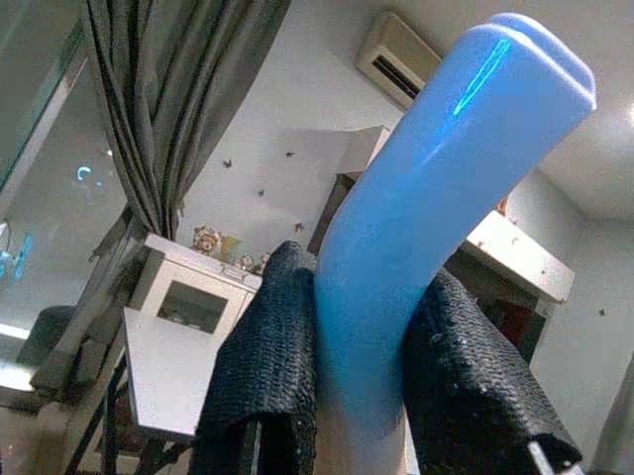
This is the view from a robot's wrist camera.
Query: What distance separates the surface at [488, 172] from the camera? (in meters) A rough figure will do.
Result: 0.07 m
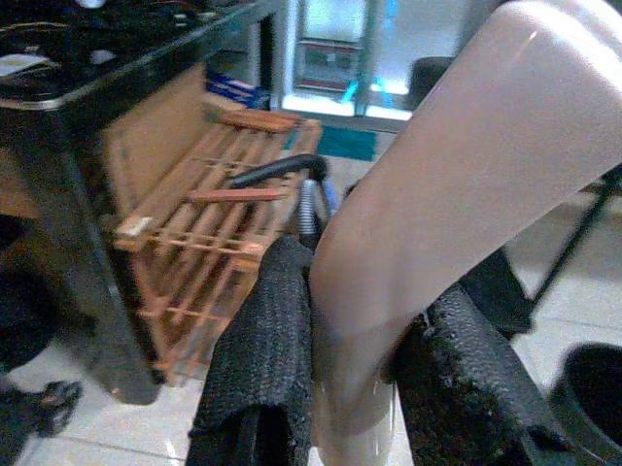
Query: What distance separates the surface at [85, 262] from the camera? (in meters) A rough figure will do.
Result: 0.65 m
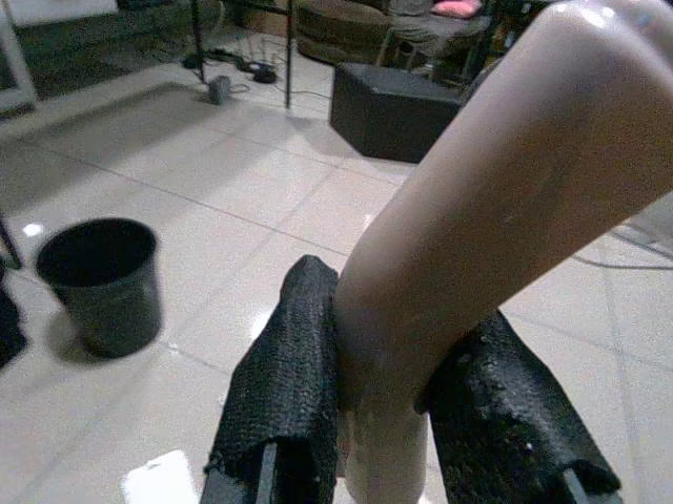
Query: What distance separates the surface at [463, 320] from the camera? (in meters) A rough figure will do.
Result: 0.06 m
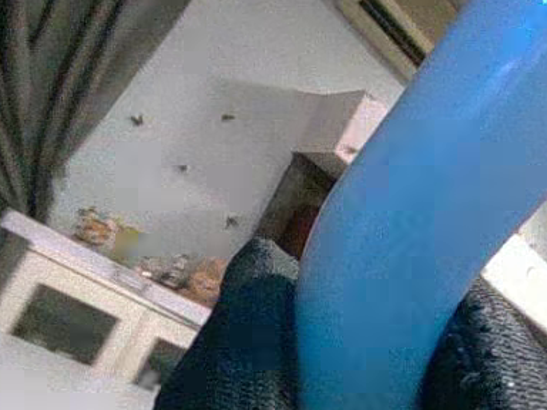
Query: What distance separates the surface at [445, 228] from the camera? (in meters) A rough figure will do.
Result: 0.07 m
